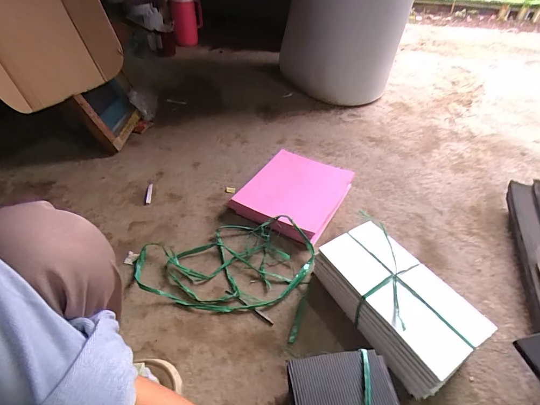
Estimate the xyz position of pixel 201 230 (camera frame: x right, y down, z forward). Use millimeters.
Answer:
(-177, 72, 773)

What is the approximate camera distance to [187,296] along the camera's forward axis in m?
0.639

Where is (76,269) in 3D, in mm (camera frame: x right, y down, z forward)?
(-160, 55, 246)

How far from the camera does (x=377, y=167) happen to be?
101.9 centimetres

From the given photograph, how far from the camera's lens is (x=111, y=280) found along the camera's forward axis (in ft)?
0.946

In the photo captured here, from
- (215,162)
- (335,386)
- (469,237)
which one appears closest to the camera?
(335,386)

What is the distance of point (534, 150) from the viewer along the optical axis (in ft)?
3.798

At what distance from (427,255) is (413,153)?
0.503 metres

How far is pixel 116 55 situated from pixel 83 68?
0.392ft

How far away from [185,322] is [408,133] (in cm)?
109.1

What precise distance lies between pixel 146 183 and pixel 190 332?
0.502 metres

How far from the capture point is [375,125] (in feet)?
4.029

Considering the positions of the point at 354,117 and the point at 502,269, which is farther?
the point at 354,117

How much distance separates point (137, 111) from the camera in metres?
1.161

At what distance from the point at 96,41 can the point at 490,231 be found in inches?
50.78

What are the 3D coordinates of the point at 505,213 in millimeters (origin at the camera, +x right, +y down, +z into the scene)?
(683, 32, 868)

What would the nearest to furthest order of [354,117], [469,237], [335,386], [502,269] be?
[335,386], [502,269], [469,237], [354,117]

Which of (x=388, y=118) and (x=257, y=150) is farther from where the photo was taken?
(x=388, y=118)

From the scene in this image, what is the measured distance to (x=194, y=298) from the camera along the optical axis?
63.7 centimetres

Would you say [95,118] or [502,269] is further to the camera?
[95,118]

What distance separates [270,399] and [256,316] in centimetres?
15.0

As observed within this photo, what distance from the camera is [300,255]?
734 millimetres

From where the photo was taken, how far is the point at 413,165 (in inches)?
41.00
